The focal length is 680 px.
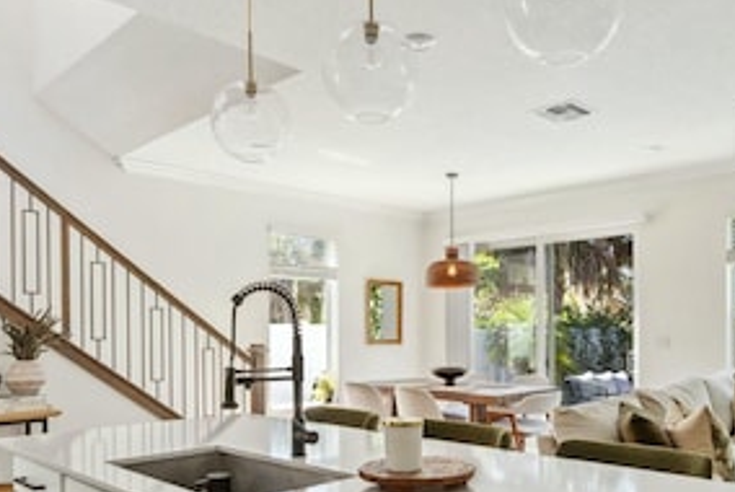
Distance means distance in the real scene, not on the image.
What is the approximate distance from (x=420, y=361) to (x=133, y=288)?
3416 millimetres

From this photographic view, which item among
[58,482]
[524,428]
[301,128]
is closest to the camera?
[58,482]

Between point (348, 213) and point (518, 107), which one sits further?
point (348, 213)

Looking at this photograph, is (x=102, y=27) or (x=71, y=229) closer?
(x=102, y=27)

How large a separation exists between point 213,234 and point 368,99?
14.5ft

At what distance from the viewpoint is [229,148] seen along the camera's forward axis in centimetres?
260

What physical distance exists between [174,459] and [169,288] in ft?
13.1

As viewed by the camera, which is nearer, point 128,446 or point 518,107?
point 128,446

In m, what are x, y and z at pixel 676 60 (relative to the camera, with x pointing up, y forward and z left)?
(0.92, 3.48, -1.58)

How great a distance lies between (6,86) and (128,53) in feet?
5.74

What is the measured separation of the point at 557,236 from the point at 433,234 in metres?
1.61

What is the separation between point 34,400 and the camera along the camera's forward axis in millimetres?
4180

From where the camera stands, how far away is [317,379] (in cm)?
694

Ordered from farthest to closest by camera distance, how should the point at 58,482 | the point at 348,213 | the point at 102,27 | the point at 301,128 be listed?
the point at 348,213 → the point at 301,128 → the point at 102,27 → the point at 58,482

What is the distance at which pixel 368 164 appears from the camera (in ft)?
19.0

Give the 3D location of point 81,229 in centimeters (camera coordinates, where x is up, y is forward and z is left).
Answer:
(8, 505, 199)

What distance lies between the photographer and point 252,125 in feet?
8.29

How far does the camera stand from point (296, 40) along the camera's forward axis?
339cm

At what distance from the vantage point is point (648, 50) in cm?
338

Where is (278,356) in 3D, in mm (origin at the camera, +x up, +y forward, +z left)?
(-1113, 6685, 850)

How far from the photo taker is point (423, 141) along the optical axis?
16.7 feet

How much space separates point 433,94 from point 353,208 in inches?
133

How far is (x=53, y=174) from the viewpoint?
5.46 metres
